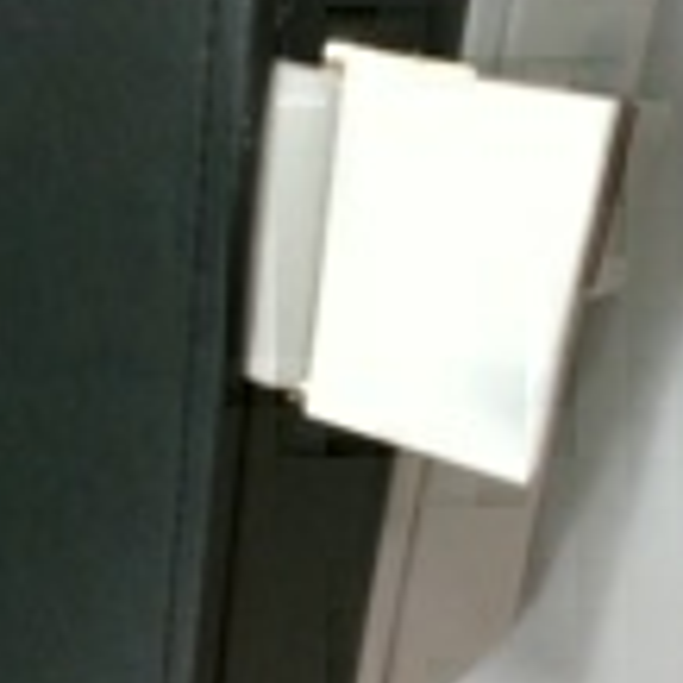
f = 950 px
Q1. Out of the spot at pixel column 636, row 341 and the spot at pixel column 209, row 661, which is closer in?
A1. the spot at pixel column 209, row 661

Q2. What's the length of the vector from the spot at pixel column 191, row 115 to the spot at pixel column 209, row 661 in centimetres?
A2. 8.2 cm

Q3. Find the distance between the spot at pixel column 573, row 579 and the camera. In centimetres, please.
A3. 23.5 cm

